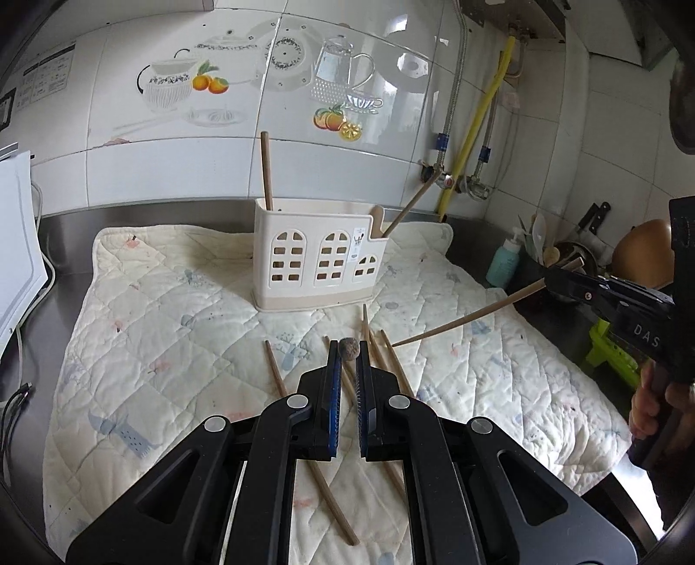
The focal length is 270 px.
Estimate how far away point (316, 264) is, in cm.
35.1
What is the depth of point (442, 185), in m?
0.524
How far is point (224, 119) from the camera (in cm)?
35.0
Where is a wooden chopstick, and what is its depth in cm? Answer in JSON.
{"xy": [319, 479], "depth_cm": 17.4}
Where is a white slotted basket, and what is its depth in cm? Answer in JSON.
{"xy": [317, 252], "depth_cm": 34.1}
